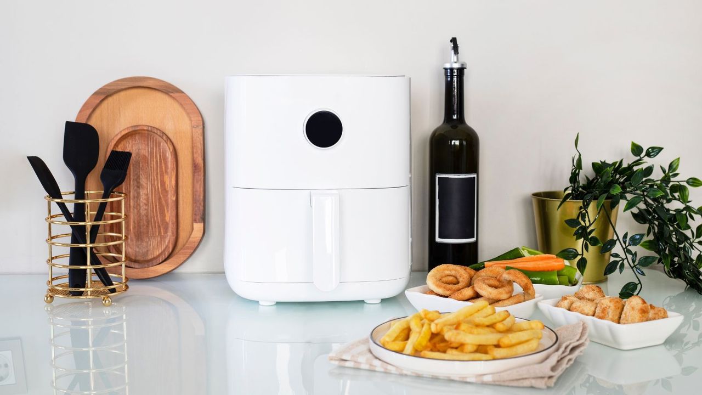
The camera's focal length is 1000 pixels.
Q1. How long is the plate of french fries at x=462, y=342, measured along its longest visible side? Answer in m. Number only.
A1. 0.22

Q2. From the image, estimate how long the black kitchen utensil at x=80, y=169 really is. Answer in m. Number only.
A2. 0.26

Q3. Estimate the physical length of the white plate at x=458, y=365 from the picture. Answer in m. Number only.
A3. 0.21

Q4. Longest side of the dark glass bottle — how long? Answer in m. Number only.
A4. 0.36

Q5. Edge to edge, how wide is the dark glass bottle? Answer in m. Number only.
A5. 0.08

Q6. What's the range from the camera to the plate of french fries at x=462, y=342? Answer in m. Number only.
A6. 1.13

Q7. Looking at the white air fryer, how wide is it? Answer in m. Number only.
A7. 0.26

